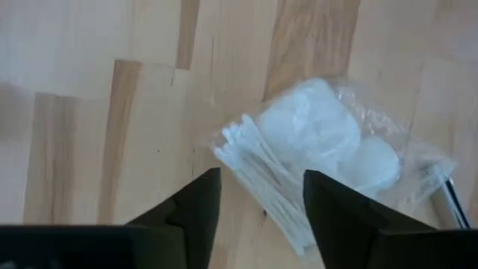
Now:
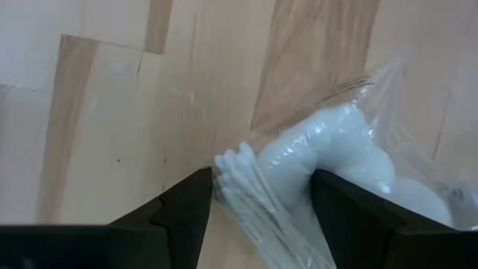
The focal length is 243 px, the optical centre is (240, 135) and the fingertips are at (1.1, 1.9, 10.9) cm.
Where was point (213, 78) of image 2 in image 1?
[228, 85]
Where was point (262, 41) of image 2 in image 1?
[265, 54]
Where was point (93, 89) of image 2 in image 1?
[139, 97]
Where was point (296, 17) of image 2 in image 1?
[291, 34]
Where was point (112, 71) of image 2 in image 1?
[152, 85]
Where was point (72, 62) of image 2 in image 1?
[123, 78]
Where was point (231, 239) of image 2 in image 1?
[245, 204]
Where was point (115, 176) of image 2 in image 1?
[157, 163]
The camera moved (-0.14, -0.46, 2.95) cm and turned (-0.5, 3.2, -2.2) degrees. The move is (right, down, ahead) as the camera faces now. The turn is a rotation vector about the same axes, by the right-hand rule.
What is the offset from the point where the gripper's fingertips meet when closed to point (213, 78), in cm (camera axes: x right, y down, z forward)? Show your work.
Match in image 1: (228, 85)
Lens distortion: small
Corrected for the turn = (228, 85) rotated by (0.5, -3.2, 2.2) degrees = (216, 82)
Shift in y = 82 - 78 = 4 px, too small to triangulate
Estimated depth ≈ 9.9 cm
Right of the camera = (x - centre x) * depth / focal length = (213 - 240) * 9.9 / 243 = -1.1 cm
Down from the camera = (y - centre y) * depth / focal length = (78 - 135) * 9.9 / 243 = -2.3 cm
Offset = (right, down, depth) - fingertips = (-1.1, -2.3, 9.9) - (1.1, 1.9, 10.9) = (-2.2, -4.2, -1.0) cm
Would the fingertips close on that exact spot? no
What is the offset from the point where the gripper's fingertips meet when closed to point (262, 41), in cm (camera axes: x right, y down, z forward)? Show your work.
Match in image 1: (265, 54)
Lens distortion: small
Corrected for the turn = (265, 54) rotated by (0.5, -3.2, 2.2) degrees = (255, 53)
Shift in y = 53 - 41 = 12 px
Pixels from centre = 53 - 135 = -82 px
Depth = (focal length * move down - pixels from centre * move ahead) / shift = (243 * (-0.46) - (-82) * 2.95) / 12 = (-111.78 - (-241.9)) / 12 = 130.12 / 12 = 10.8 cm
Right of the camera = (x - centre x) * depth / focal length = (262 - 240) * 10.8 / 243 = 1.0 cm
Down from the camera = (y - centre y) * depth / focal length = (41 - 135) * 10.8 / 243 = -4.2 cm
Offset = (right, down, depth) - fingertips = (1.0, -4.2, 10.8) - (1.1, 1.9, 10.9) = (-0.1, -6.1, -0.1) cm
Would the fingertips close on that exact spot? no
